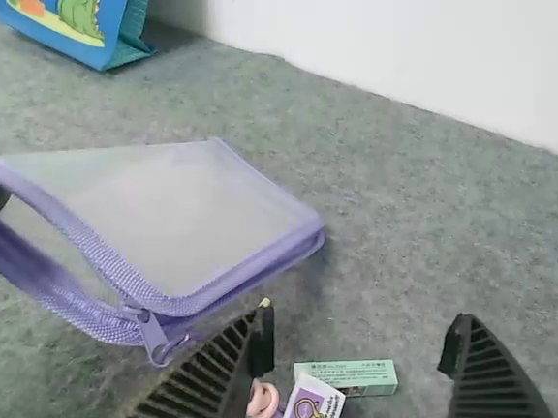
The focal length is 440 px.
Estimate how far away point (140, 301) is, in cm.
19.0
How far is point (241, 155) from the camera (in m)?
0.409
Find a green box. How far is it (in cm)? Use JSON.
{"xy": [345, 376], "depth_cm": 25.1}
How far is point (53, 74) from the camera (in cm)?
48.6
